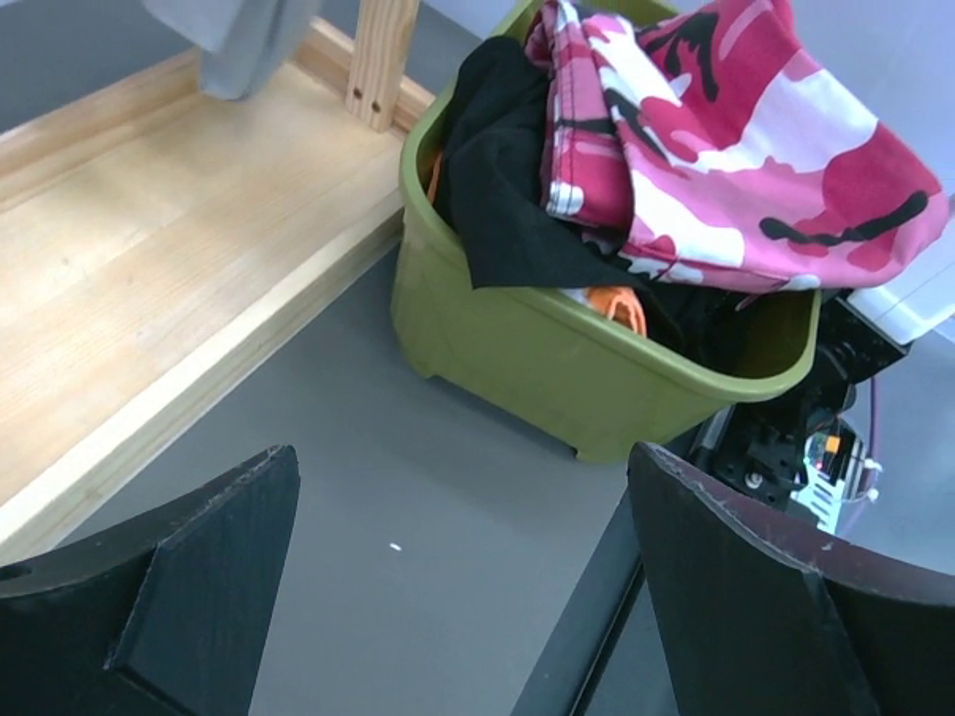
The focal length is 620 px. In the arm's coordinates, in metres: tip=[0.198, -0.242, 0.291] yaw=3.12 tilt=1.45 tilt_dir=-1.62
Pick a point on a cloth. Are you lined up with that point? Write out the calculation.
Cloth: pixel (759, 182)
Spot straight below the gripper: (354, 651)
Offset right in the picture ~ 0.223 m
Offset up in the picture ~ 0.269 m
Picture right, in the arm's axes = (cos(yaw), sin(yaw)) = (cos(3.12), sin(3.12)) = (-1.000, 0.022)
Picture up, in the arm's axes = (-sin(yaw), cos(yaw)) = (-0.022, -1.000)
Move = offset right * picture right + offset up * picture up = 0.223 * (-1.000, 0.022) + 0.269 * (-0.022, -1.000) = (-0.229, -0.264) m
New position = tip + move = (0.198, -0.242) + (-0.229, -0.264) = (-0.031, -0.506) m
Length of the move = sqrt((-0.229)**2 + (-0.264)**2) = 0.349 m
Lined up (within 0.02 m)? 0.349 >= 0.02, so no
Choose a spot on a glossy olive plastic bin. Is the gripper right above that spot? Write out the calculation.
Glossy olive plastic bin: pixel (601, 388)
Spot straight below the gripper: (354, 651)
Offset right in the picture ~ 0.126 m
Offset up in the picture ~ 0.138 m
Picture right, in the arm's axes = (cos(yaw), sin(yaw)) = (cos(3.12), sin(3.12)) = (-1.000, 0.022)
Picture up, in the arm's axes = (-sin(yaw), cos(yaw)) = (-0.022, -1.000)
Move = offset right * picture right + offset up * picture up = 0.126 * (-1.000, 0.022) + 0.138 * (-0.022, -1.000) = (-0.129, -0.135) m
New position = tip + move = (0.198, -0.242) + (-0.129, -0.135) = (0.069, -0.377) m
Length of the move = sqrt((-0.129)**2 + (-0.135)**2) = 0.187 m
Lined up (within 0.02 m)? 0.187 >= 0.02, so no
